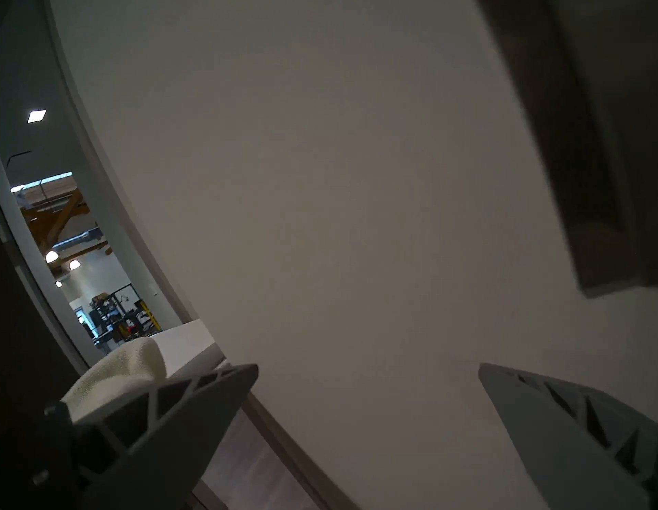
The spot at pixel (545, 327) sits 0.164 m from the camera.
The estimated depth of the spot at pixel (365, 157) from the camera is 0.178 m.
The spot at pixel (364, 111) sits 0.169 m from the camera.
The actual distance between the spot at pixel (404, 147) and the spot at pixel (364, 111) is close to 0.028 m.
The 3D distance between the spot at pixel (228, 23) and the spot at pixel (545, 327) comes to 0.248 m.
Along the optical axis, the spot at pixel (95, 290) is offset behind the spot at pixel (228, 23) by 4.331 m.
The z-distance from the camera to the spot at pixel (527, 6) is 0.106 m.
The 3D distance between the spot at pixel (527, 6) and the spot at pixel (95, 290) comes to 5.570 m.
